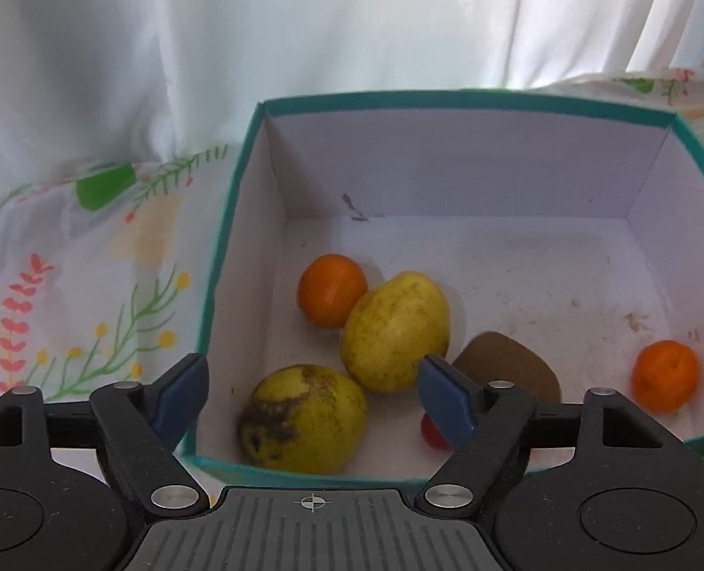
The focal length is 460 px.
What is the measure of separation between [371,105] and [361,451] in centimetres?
20.0

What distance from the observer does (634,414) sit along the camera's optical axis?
3.29 inches

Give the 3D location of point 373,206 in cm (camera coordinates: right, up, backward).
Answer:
(1.6, 5.7, -33.3)

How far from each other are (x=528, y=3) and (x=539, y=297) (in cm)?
27.4

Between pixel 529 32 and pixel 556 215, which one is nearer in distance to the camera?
pixel 556 215

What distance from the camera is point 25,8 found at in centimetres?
21.9

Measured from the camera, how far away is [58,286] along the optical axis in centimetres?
31.4

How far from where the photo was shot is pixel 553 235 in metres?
0.327

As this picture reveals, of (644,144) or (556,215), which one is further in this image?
(556,215)

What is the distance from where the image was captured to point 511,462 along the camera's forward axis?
78 mm

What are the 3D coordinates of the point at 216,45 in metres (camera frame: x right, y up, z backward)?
(-0.099, 0.180, -0.304)

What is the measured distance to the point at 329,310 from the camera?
27.2 cm

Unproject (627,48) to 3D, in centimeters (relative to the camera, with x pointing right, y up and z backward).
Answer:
(32.6, 26.1, -41.4)

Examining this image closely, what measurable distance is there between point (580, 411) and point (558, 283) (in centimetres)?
23.7

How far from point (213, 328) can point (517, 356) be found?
0.530 ft

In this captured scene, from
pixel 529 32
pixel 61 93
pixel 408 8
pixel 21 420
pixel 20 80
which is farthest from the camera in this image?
pixel 529 32

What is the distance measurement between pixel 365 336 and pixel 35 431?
18.0cm

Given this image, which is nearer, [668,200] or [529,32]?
[668,200]

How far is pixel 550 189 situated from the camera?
31.4 centimetres

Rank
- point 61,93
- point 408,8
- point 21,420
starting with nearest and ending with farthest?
point 21,420
point 61,93
point 408,8

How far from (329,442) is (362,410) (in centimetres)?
2.7

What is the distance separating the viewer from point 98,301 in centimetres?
30.8

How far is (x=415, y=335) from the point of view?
0.231 m
